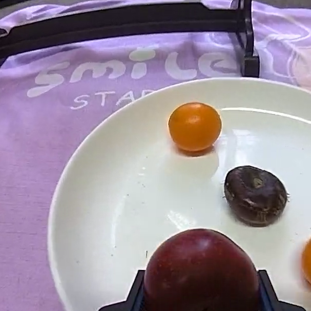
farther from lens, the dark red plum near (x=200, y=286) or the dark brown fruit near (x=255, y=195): the dark brown fruit
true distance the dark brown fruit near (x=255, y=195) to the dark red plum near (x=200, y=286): 10.8 cm
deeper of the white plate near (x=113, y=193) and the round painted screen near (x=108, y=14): the round painted screen
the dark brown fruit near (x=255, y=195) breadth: 4.1 cm
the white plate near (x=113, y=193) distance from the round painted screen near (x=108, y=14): 24.6 cm
